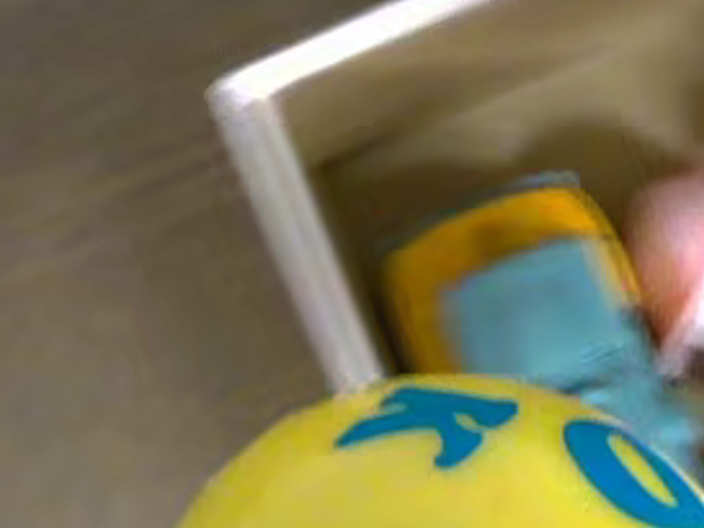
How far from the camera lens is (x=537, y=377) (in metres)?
0.183

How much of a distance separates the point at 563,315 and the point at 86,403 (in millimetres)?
155

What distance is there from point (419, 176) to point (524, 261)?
3.17 inches

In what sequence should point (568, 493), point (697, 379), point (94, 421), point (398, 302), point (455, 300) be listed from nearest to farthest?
point (568, 493)
point (455, 300)
point (398, 302)
point (697, 379)
point (94, 421)

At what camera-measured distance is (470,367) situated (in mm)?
186

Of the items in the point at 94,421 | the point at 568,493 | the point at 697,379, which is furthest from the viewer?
the point at 94,421

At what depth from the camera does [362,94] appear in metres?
0.194

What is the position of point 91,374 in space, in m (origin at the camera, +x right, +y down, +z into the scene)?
(-0.079, 0.035, 0.267)

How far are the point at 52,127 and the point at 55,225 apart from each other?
0.030 metres

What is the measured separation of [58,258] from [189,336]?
0.153 ft

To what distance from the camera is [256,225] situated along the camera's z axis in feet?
0.872

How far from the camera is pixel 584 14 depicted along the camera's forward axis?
20.5cm

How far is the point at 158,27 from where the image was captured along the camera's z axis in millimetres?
274

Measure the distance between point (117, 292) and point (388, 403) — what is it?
206 mm

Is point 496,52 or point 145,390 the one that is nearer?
point 496,52

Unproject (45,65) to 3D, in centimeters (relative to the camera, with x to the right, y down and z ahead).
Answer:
(-9.2, -6.0, 27.6)

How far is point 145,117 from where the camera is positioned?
0.272m

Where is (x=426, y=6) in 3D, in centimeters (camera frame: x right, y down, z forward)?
(1.5, -4.9, 16.5)

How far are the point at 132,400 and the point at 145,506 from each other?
33 millimetres

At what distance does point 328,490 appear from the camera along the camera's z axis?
0.069 metres

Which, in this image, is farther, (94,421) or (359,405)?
(94,421)

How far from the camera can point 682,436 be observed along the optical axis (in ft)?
0.603
